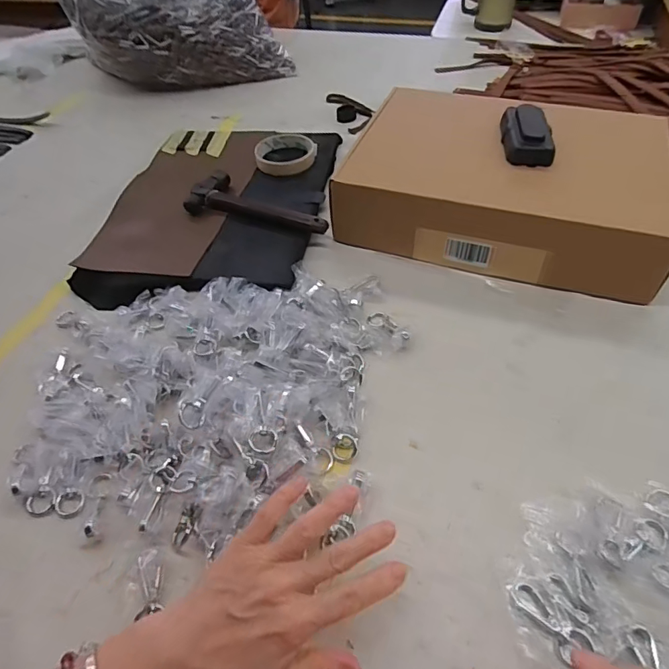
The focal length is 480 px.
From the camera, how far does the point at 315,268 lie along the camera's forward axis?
54.5 centimetres

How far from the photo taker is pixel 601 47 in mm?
945

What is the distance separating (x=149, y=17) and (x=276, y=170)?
398 mm

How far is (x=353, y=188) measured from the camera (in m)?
0.538

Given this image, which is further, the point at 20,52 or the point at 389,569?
the point at 20,52

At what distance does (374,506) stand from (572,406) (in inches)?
7.75

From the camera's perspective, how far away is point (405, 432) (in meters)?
0.421

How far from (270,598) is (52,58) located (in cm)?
116.0

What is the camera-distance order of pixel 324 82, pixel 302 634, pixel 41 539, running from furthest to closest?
pixel 324 82 > pixel 41 539 > pixel 302 634

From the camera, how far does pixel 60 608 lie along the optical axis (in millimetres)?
347

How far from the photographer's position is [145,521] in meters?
0.366

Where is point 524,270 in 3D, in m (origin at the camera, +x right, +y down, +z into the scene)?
(0.207, -0.071, 0.523)

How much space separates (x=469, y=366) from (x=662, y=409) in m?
0.162

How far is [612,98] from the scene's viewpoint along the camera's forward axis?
71.5 cm

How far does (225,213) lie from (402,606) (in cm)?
47.7

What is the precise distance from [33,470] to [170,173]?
465 mm

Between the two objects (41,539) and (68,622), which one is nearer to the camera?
(68,622)

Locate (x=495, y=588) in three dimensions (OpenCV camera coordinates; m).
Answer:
(0.111, 0.174, 0.333)

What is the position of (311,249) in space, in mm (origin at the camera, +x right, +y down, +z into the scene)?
(-27, -102, 576)

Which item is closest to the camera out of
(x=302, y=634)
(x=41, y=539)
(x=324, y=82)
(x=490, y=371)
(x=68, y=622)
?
(x=302, y=634)

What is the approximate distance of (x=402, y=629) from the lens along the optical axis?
32.5 centimetres

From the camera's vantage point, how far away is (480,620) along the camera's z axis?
0.323m

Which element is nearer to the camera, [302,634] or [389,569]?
[302,634]
